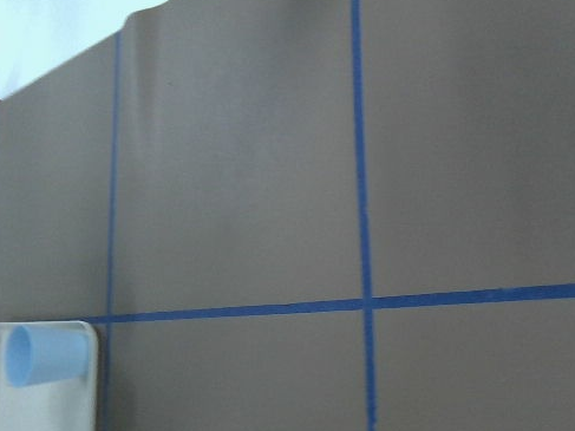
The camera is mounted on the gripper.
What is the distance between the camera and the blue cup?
0.661 meters.

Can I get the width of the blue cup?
0.067 meters.

